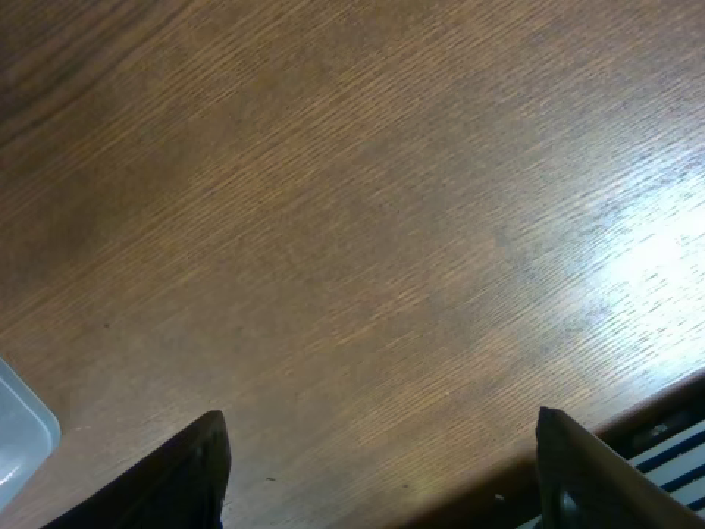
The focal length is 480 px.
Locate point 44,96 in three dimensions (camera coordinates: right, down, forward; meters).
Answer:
(-0.152, -0.083, 0.240)

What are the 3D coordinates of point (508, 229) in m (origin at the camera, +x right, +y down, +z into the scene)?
(0.082, -0.018, 0.246)

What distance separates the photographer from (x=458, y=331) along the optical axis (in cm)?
26.0

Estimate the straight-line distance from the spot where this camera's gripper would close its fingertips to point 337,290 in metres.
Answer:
0.164

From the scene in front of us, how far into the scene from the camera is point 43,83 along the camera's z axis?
239 millimetres

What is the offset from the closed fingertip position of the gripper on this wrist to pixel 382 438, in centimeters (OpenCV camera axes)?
(1.4, 6.7, 18.3)

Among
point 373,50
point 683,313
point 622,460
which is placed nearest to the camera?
point 622,460

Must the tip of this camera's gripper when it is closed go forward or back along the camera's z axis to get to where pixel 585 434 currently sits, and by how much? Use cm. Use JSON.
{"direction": "back", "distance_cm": 1.7}

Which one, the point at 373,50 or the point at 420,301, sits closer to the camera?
the point at 373,50

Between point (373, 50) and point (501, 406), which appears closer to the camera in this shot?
point (373, 50)

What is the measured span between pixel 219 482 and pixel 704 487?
288 mm

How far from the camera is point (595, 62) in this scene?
225 mm

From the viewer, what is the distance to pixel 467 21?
0.223 meters

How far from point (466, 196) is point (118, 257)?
18.7 cm

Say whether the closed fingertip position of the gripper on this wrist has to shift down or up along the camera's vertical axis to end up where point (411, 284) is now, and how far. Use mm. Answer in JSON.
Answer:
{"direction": "up", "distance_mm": 24}

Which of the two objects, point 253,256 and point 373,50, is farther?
point 253,256

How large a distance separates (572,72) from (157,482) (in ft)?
0.794

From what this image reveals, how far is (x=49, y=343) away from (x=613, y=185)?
12.46 inches

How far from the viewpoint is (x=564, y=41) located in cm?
22.3

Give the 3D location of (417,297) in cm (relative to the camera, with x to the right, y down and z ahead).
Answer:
(3.6, 1.8, 25.7)

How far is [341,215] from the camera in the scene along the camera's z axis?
24.8 centimetres

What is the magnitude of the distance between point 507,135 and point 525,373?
0.131 m

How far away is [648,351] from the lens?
259mm

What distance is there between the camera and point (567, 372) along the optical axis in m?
0.263

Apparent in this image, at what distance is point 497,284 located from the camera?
25.3cm

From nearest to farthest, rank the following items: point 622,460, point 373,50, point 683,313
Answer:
point 622,460, point 373,50, point 683,313

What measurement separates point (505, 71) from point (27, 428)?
0.325 metres
